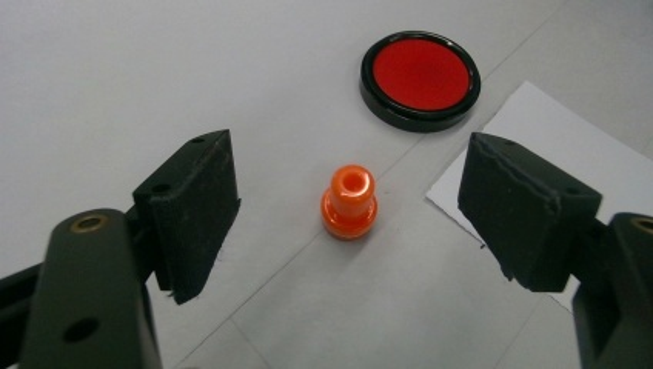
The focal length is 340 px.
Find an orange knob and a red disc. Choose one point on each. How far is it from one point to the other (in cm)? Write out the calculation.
Orange knob: at (347, 206), depth ≈ 13.6 cm
Red disc: at (421, 73), depth ≈ 19.2 cm
Difference in the image plane ≈ 8.7 cm
Depth difference = 19.2 - 13.6 = 5.6 cm
Total distance = √(difference in the image plane² + depth difference²) = √(8.7² + 5.6²) = 10.3 cm
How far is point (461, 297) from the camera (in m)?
0.149
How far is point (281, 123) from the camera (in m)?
0.188
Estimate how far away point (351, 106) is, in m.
0.195
